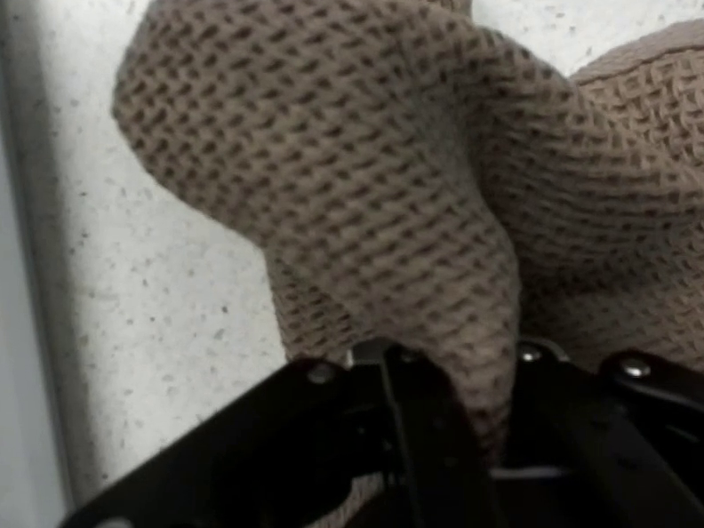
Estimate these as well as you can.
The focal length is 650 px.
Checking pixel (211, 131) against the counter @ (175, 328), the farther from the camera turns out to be the counter @ (175, 328).
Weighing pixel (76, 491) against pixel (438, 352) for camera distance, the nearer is pixel (438, 352).
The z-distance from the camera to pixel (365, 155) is 4 inches.
